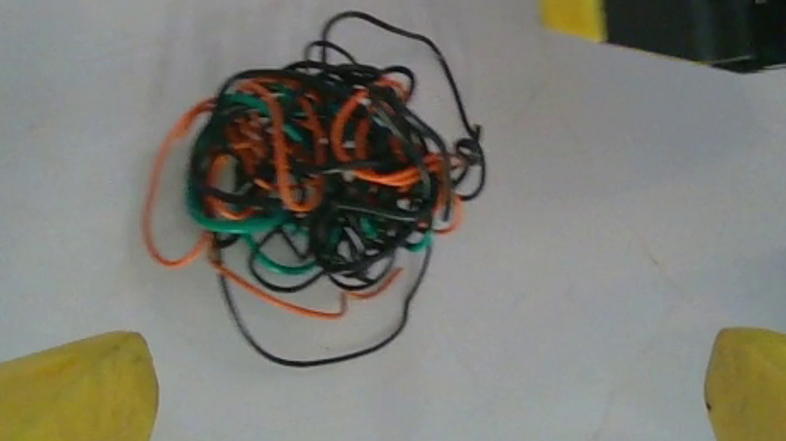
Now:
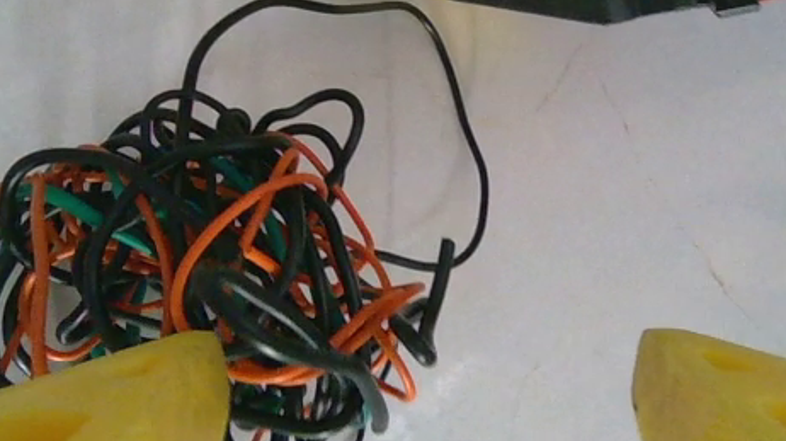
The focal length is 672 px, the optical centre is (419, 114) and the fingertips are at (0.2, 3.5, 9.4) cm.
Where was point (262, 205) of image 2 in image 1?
[377, 97]
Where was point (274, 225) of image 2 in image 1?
[382, 111]
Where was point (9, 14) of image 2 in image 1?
[187, 22]
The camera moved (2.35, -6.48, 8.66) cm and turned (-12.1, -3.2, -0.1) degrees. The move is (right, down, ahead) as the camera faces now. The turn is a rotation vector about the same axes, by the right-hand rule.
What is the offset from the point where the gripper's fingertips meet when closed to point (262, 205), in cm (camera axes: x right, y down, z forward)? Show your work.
Same point in image 1: (377, 97)
Lens distortion: small
Without the rotation = (377, 97) rotated by (12.1, 3.2, 0.1) degrees = (414, -48)
Disparity in y = -48 - 205 = -253 px
Pixels from centre = -48 - 114 = -162 px
Depth = (focal length * move down - pixels from centre * move ahead) / disparity = (672 * (-6.48) - (-162) * 8.66) / (-253) = (-4354.56 - (-1402.92)) / (-253) = -2951.64 / (-253) = 11.7 cm
Right of the camera = (x - centre x) * depth / focal length = (262 - 419) * 11.7 / 672 = -2.7 cm
Down from the camera = (y - centre y) * depth / focal length = (205 - 114) * 11.7 / 672 = 1.6 cm
Offset = (right, down, depth) - fingertips = (-2.7, 1.6, 11.7) - (0.2, 3.5, 9.4) = (-2.9, -1.9, 2.3) cm
Between the fingers? no
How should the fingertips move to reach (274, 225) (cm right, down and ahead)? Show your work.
Same point in image 1: (382, 111)
Lens distortion: small
Without the rotation = (382, 111) rotated by (12.1, 3.2, 0.1) degrees = (419, -33)
Disparity in y = -33 - 225 = -258 px
Pixels from centre = -33 - 114 = -147 px
Depth = (focal length * move down - pixels from centre * move ahead) / disparity = (672 * (-6.48) - (-147) * 8.66) / (-258) = (-4354.56 - (-1273.02)) / (-258) = -3081.54 / (-258) = 11.9 cm
Right of the camera = (x - centre x) * depth / focal length = (274 - 419) * 11.9 / 672 = -2.6 cm
Down from the camera = (y - centre y) * depth / focal length = (225 - 114) * 11.9 / 672 = 2.0 cm
Offset = (right, down, depth) - fingertips = (-2.6, 2.0, 11.9) - (0.2, 3.5, 9.4) = (-2.8, -1.5, 2.5) cm
Between the fingers? no
